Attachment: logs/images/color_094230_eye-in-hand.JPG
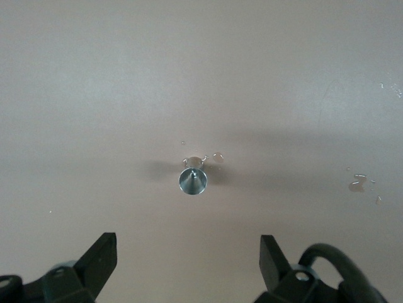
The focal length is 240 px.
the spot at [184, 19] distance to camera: 47.5 centimetres
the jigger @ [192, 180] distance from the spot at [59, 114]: 32.0 centimetres
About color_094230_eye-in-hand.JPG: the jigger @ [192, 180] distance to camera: 42.3 centimetres
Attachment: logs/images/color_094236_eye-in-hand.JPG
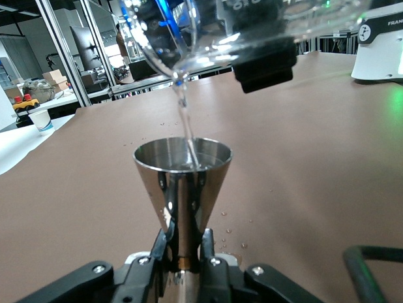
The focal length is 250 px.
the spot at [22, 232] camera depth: 37.7 centimetres
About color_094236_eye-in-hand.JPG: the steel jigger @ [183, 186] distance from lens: 10.2 centimetres
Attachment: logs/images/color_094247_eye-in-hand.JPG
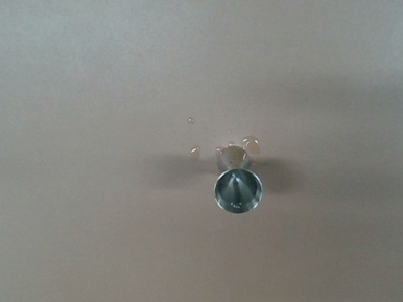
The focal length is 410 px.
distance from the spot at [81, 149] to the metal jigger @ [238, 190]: 22.4 centimetres
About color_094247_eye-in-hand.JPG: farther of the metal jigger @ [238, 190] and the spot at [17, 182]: the spot at [17, 182]
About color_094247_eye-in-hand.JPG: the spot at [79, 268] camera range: 55.8 centimetres
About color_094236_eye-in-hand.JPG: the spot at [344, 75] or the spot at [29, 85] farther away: the spot at [29, 85]
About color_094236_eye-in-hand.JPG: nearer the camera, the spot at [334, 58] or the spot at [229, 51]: the spot at [229, 51]
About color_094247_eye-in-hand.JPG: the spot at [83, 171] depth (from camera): 52.6 centimetres
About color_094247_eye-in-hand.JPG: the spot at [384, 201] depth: 51.9 centimetres
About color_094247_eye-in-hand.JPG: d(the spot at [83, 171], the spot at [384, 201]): 39.3 centimetres
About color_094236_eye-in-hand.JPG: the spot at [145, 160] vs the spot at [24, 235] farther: the spot at [24, 235]
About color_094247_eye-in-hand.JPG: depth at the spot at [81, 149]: 51.9 centimetres
